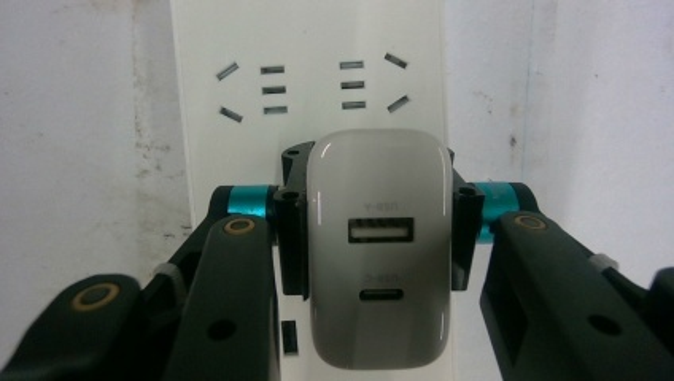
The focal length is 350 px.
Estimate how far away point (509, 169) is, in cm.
14.3
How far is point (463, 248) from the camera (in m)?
0.089
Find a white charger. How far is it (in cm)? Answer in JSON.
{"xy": [377, 170], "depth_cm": 8.3}
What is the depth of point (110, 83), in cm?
13.8
